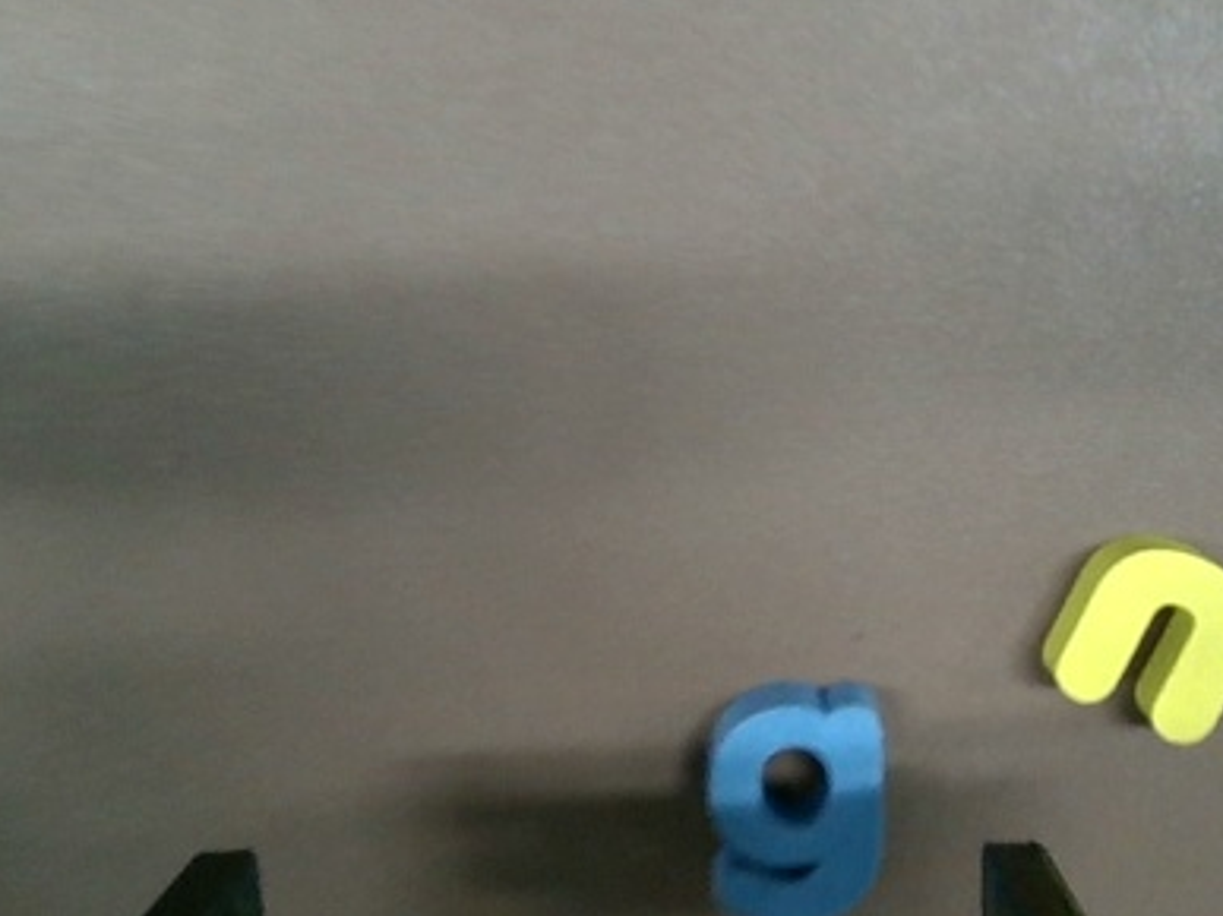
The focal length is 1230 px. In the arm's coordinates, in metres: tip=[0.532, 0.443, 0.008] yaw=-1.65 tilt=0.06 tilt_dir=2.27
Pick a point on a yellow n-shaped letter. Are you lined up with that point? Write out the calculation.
Yellow n-shaped letter: at (1145, 573)
Where the gripper would land: (631, 828)
Error right in the image ≈ 0.069 m
Error up in the image ≈ 0.040 m
Image right, in the arm's axes = (cos(yaw), sin(yaw)) = (cos(-1.65), sin(-1.65)) = (-0.079, -0.997)
Image up, in the arm's axes = (-sin(yaw), cos(yaw)) = (0.997, -0.079)
Move = error right * image right + error up * image up = 0.069 * (-0.079, -0.997) + 0.040 * (0.997, -0.079) = (0.034, -0.072) m
New position = tip + move = (0.532, 0.443) + (0.034, -0.072) = (0.566, 0.371) m
Distance to move = sqrt(0.034^2 + (-0.072)^2) = 0.080 m
Lined up (within 0.02 m)? 0.080 >= 0.02, so no
